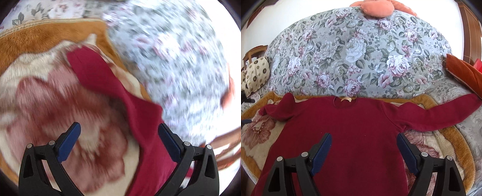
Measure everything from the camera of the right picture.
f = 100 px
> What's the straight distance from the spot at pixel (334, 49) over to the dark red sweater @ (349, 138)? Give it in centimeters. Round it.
Around 44 centimeters.
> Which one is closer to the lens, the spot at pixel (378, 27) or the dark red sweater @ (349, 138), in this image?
Closer: the dark red sweater @ (349, 138)
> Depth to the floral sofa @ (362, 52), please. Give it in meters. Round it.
Approximately 0.45 meters.
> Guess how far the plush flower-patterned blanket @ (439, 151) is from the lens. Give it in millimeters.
Roughly 166 millimeters.
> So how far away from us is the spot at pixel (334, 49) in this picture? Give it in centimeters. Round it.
46 centimeters from the camera.
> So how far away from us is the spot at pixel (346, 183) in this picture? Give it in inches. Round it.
Approximately 5 inches.
